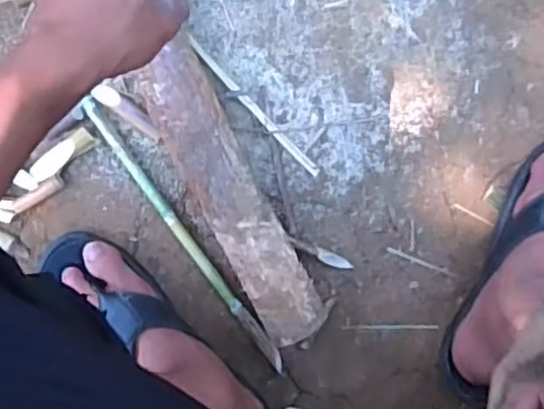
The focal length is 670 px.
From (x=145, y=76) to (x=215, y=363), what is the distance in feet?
0.887

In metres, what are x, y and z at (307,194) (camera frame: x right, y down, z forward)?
(0.036, -0.012, 0.697)

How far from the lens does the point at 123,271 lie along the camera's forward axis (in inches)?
25.53

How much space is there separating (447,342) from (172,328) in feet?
0.900

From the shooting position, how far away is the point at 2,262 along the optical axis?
365 mm

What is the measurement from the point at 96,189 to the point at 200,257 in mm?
125

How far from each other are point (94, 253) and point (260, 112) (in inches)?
8.41

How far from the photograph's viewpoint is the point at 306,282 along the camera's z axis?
0.666 m

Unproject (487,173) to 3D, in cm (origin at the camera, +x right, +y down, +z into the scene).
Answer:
(22.8, -3.5, 71.7)

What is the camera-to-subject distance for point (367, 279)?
71.4cm

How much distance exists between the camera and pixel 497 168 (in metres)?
0.718

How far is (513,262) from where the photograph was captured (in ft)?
2.105

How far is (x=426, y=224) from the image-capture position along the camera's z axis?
0.715 meters

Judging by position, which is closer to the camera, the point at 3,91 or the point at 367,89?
the point at 3,91

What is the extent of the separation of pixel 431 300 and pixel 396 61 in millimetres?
251

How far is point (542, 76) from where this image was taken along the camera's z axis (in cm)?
71.4

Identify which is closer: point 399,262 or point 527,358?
point 527,358

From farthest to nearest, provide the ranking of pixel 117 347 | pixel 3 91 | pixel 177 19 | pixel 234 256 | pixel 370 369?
pixel 370 369, pixel 234 256, pixel 117 347, pixel 177 19, pixel 3 91

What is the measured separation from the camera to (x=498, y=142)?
2.349ft

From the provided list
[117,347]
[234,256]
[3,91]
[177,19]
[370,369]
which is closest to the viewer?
[3,91]

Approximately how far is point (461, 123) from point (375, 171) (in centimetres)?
10.7

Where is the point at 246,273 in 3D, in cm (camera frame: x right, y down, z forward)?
(-2.4, 6.3, 64.8)
